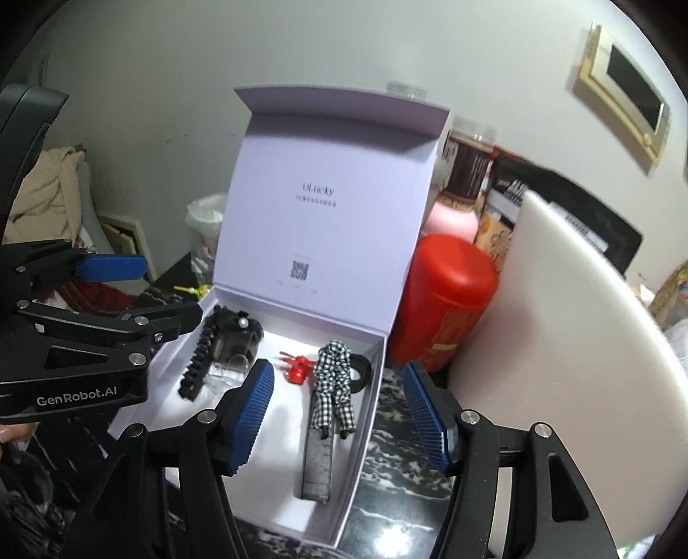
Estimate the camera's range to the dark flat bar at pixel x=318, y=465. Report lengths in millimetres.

Approximately 204 mm.

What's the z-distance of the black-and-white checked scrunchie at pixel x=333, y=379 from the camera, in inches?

The black-and-white checked scrunchie at pixel x=333, y=379 sits about 9.9 in away.

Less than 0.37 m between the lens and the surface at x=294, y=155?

Yep.

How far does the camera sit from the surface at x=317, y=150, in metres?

0.257 m or so.

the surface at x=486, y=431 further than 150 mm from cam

Nope.

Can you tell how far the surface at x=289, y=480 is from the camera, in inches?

8.0 in, roughly.

